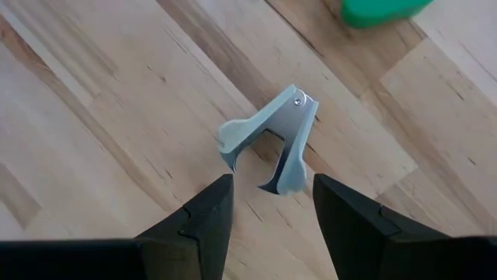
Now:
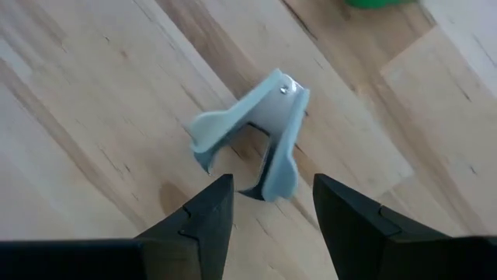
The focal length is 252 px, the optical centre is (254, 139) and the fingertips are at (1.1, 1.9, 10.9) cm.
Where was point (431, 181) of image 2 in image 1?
[435, 174]
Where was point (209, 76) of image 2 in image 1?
[233, 93]
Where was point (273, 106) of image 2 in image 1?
[287, 115]
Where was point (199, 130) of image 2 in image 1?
[224, 135]
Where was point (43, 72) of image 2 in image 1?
[100, 98]
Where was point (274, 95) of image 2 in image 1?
[288, 106]
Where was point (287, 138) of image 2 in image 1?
[299, 142]
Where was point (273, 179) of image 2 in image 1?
[286, 176]
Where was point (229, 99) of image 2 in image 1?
[250, 111]
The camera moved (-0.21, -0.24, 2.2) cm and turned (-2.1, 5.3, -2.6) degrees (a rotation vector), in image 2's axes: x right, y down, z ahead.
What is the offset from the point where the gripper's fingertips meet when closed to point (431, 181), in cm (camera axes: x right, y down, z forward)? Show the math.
Match in image 1: (435, 174)
Lens distortion: small
Corrected for the turn = (435, 174) rotated by (2.1, -5.3, 2.6) degrees = (400, 170)
Parallax in x = 400 − 431 = -31 px
Pixels from centre = 400 − 254 = 146 px
Depth = (focal length × move right − pixels from centre × move ahead) / parallax = (252 × (-0.21) − 146 × 2.2) / (-31) = (-52.92 − 321.2) / (-31) = -374.12 / (-31) = 12.1 cm
Right of the camera = (x − centre x) × depth / focal length = (431 − 254) × 12.1 / 252 = 8.5 cm
Down from the camera = (y − centre y) × depth / focal length = (181 − 139) × 12.1 / 252 = 2.0 cm
From the fingertips = (right, down, depth) − fingertips = (8.5, 2.0, 12.1) − (1.1, 1.9, 10.9) = (7.4, 0.1, 1.2) cm
If I closed now, would that point be between the fingertips? no
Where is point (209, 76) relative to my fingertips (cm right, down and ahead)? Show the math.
Match in image 1: (233, 93)
Lens distortion: small
Corrected for the turn = (233, 93) rotated by (2.1, -5.3, 2.6) degrees = (211, 81)
Parallax in y = 81 − 76 = 5 px, too small to triangulate
Depth ≈ 12.6 cm
Right of the camera = (x − centre x) × depth / focal length = (209 − 254) × 12.6 / 252 = -2.2 cm
Down from the camera = (y − centre y) × depth / focal length = (76 − 139) × 12.6 / 252 = -3.1 cm
From the fingertips = (right, down, depth) − fingertips = (-2.2, -3.1, 12.6) − (1.1, 1.9, 10.9) = (-3.3, -5.0, 1.7) cm
If I closed now, would that point be between the fingertips? no
